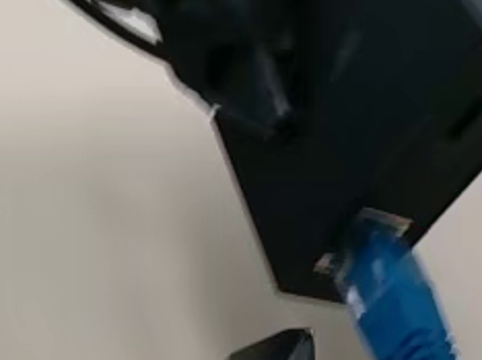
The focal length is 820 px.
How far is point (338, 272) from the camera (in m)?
0.142
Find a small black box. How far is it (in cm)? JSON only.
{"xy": [425, 62], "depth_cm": 12.7}
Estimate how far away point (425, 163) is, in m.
0.134
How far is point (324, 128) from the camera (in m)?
0.142
